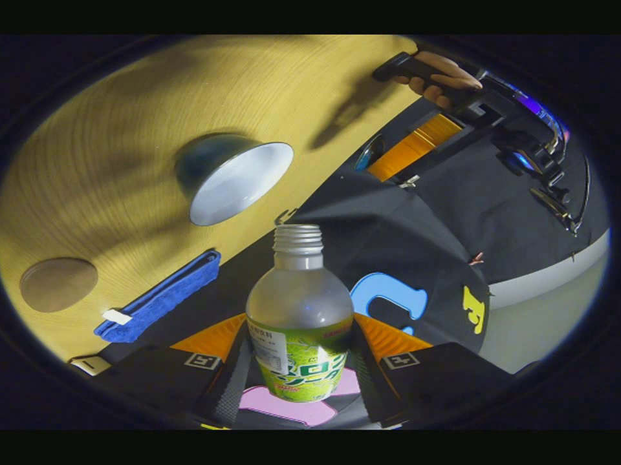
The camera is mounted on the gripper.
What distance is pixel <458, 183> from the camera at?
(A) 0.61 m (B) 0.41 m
A
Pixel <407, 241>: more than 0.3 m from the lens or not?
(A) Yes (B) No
A
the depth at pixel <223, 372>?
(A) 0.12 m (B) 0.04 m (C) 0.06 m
C
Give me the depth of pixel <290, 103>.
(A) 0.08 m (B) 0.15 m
B
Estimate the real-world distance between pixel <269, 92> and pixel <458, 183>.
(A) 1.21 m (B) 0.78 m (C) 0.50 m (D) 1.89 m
B
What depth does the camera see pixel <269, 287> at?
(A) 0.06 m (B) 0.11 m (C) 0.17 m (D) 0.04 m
B
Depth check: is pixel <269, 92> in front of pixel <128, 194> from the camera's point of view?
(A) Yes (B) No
B
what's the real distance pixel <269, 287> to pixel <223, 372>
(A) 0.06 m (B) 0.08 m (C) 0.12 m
A
